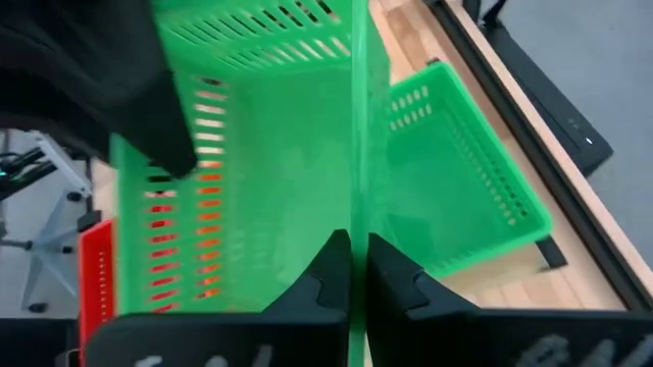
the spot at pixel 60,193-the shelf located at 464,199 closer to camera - the shelf located at 464,199
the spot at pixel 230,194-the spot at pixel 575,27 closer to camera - the spot at pixel 230,194
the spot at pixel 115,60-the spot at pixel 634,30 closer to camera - the spot at pixel 115,60
